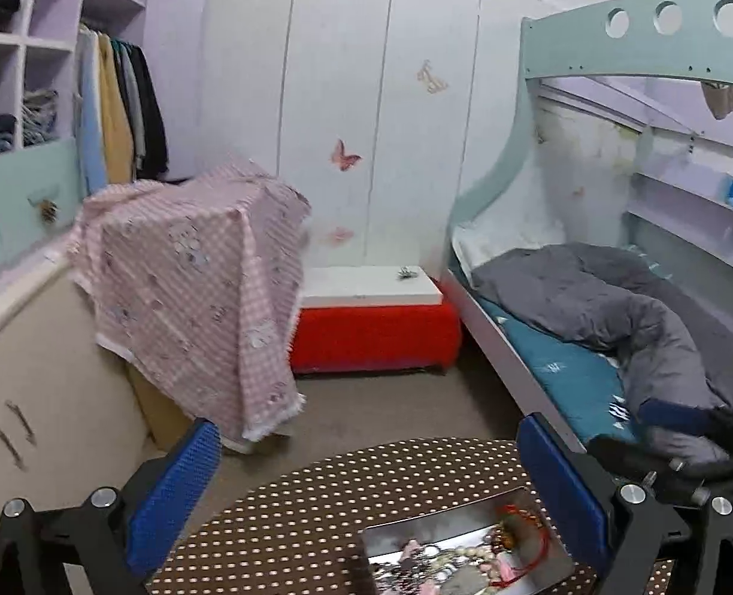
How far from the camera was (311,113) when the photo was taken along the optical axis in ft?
4.431

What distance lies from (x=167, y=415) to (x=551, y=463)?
1.186 metres

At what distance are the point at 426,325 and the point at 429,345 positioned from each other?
10.0 cm

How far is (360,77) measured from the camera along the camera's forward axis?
131.1 centimetres

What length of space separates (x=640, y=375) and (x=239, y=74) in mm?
1720

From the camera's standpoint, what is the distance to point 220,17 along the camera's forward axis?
1.079 m

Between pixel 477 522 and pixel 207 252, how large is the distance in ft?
2.541

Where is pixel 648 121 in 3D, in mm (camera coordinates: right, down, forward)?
(1572, -1018, 1448)

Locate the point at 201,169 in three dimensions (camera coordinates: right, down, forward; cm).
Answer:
(-67.5, -53.1, 135.3)

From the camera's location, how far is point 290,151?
1.407 meters

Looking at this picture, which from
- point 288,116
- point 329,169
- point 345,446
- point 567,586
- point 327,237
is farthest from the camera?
point 327,237

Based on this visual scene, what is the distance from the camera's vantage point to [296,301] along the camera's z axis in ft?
4.373

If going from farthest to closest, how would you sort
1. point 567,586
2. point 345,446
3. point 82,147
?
point 345,446 > point 82,147 > point 567,586

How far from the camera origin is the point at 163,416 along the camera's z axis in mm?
1006

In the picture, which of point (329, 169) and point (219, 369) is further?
point (329, 169)

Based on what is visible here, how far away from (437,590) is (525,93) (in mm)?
1770

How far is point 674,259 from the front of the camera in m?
1.448

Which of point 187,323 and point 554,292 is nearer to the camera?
point 187,323

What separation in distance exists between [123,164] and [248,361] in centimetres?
72.6

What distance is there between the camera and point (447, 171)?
1542 millimetres

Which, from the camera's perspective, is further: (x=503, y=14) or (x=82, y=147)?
(x=503, y=14)

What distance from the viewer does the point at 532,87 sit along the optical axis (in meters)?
1.365

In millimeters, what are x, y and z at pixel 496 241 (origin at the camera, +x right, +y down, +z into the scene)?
(589, -259, 1606)
